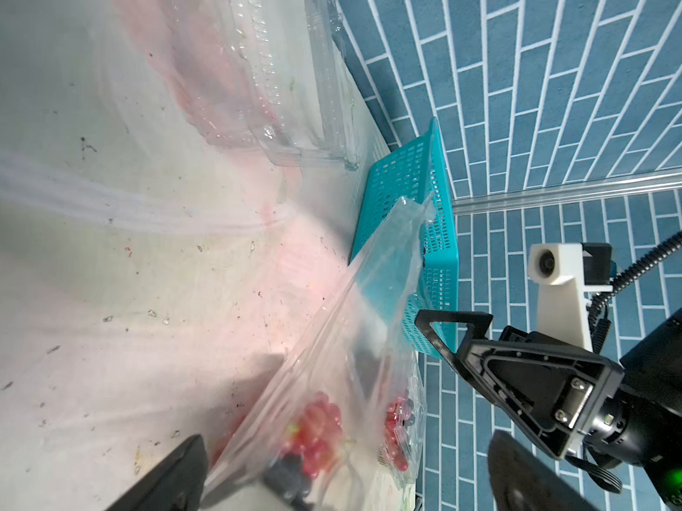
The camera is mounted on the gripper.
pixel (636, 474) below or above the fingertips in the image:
Below
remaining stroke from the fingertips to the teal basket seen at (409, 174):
332 mm
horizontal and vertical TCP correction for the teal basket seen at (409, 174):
Right 81 mm; up 24 mm
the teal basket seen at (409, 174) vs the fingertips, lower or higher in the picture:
Higher
